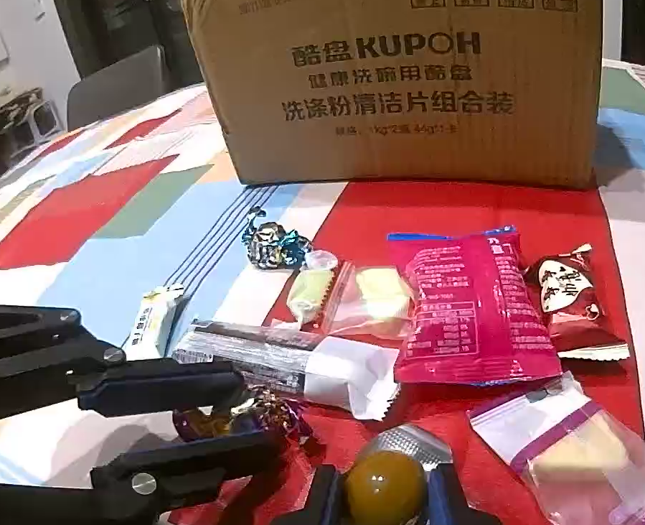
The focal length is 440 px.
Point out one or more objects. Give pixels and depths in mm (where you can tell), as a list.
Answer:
- long clear-and-white bar wrapper [293,358]
- pink packet [468,304]: 141 mm
- clear-wrapped yellow pastry [379,294]
- purple strip [580,459]: 102 mm
- small green sweet [311,290]: 192 mm
- tall cardboard box [407,71]: 221 mm

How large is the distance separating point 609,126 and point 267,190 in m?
0.277

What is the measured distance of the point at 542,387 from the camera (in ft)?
0.429

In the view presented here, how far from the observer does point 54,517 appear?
80mm

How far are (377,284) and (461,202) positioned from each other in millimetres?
87

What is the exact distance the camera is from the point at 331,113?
255 mm

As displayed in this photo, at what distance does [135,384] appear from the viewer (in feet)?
0.432

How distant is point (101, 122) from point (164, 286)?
0.819 m

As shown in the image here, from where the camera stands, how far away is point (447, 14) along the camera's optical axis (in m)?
0.192

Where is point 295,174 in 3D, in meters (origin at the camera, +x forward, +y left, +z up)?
(0.296, 0.019, 0.060)

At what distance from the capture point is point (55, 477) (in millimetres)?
156

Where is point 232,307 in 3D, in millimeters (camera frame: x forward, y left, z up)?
(213, 44, -21)

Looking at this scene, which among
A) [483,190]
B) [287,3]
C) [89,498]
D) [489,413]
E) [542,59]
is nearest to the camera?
[89,498]

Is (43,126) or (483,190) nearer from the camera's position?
(483,190)

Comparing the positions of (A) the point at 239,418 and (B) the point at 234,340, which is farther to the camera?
(B) the point at 234,340

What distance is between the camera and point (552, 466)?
0.103m

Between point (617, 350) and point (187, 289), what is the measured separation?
20.5 cm

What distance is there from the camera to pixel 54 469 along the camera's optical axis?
6.30 inches
